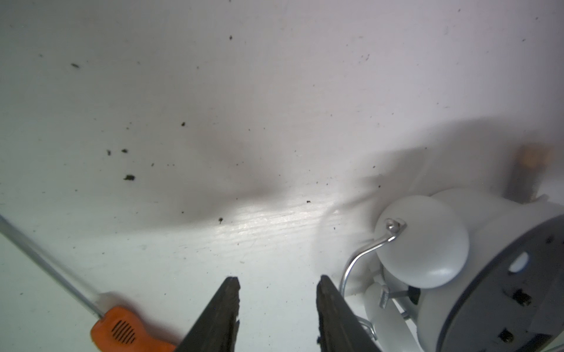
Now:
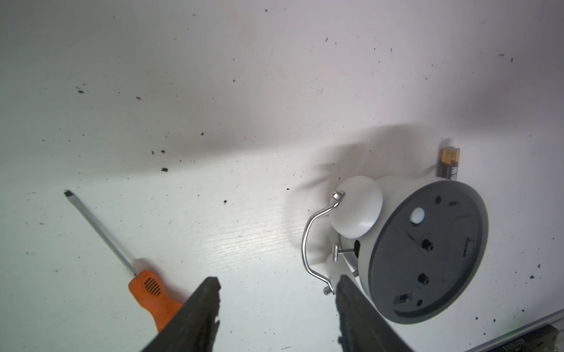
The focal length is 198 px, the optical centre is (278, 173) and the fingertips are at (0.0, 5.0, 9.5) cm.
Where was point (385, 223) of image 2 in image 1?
[475, 278]
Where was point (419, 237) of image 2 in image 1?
[512, 288]
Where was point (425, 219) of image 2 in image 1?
[528, 264]
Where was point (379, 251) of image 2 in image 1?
[461, 315]
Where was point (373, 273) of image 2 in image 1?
[446, 341]
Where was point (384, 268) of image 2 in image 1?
[462, 334]
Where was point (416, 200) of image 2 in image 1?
[524, 245]
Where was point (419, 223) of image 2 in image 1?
[518, 271]
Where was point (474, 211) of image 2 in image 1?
out of view
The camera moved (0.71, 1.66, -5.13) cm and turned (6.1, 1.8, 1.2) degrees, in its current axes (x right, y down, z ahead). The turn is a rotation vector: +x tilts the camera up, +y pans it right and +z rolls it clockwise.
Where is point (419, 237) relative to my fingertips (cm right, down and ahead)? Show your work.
In image 1: (512, 288)
Lens distortion: small
Corrected for the turn = (512, 288) rotated by (-6.1, -1.8, -1.2) degrees = (515, 308)
Shift in x = 515 - 419 = 96 px
Pixels from centre = 515 - 278 = 237 px
Depth = (focal length * move right - pixels from centre * move ahead) / shift = (198 * 0.71 - 237 * (-5.13)) / 96 = (140.58 - (-1215.81)) / 96 = 1356.39 / 96 = 14.1 cm
Right of the camera ~ 10.0 cm
Down from the camera ~ 4.3 cm
Offset = (right, down, depth) - fingertips = (10.0, 4.3, 14.1) - (0.0, 5.0, 9.5) = (10.0, -0.7, 4.6) cm
Would the fingertips close on that exact spot? no
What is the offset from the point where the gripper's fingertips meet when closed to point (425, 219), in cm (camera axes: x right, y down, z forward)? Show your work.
In image 1: (528, 264)
Lens distortion: small
Corrected for the turn = (528, 264) rotated by (-6.1, -1.8, -1.2) degrees = (527, 281)
Shift in x = 527 - 425 = 102 px
Pixels from centre = 527 - 278 = 249 px
Depth = (focal length * move right - pixels from centre * move ahead) / shift = (198 * 0.71 - 249 * (-5.13)) / 102 = (140.58 - (-1277.37)) / 102 = 1417.95 / 102 = 13.9 cm
Right of the camera ~ 10.4 cm
Down from the camera ~ 3.0 cm
Offset = (right, down, depth) - fingertips = (10.4, 3.0, 13.9) - (0.0, 5.0, 9.5) = (10.4, -2.0, 4.4) cm
Would the fingertips close on that exact spot? no
